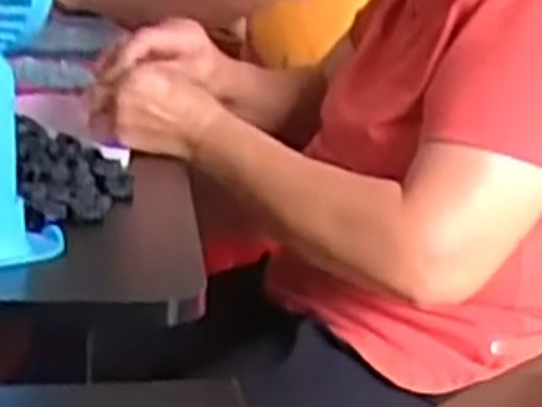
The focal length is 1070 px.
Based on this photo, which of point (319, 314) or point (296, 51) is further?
point (296, 51)

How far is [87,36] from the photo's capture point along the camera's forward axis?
5.290ft

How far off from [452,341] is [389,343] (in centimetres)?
5.4

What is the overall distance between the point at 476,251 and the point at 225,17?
42.71 inches

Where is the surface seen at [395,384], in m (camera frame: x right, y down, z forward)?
(0.105, 0.153, 0.902)

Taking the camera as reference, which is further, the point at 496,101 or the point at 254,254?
the point at 254,254

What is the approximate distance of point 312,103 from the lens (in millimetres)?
1141

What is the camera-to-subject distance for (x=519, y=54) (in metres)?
0.872

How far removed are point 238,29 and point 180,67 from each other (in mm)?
817

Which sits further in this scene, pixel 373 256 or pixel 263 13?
pixel 263 13

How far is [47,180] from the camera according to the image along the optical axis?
0.805 m

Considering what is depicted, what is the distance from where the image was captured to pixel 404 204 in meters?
0.819

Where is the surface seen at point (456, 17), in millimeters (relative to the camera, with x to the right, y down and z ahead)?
(153, -154, 880)

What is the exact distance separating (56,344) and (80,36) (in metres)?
1.060

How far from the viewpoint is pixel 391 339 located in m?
0.913

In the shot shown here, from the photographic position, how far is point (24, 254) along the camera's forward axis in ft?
2.145

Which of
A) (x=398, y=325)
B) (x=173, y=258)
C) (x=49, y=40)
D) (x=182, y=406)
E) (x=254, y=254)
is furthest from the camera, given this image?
(x=49, y=40)

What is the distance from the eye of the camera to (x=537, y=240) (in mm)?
901

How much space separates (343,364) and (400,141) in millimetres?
199

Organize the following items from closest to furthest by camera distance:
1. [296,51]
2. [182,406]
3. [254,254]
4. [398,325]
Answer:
[182,406]
[398,325]
[254,254]
[296,51]

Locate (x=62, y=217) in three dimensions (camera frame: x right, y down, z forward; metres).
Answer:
(-0.138, 0.009, 0.740)

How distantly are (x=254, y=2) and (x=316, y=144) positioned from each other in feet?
2.422

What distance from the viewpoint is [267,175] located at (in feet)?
2.928
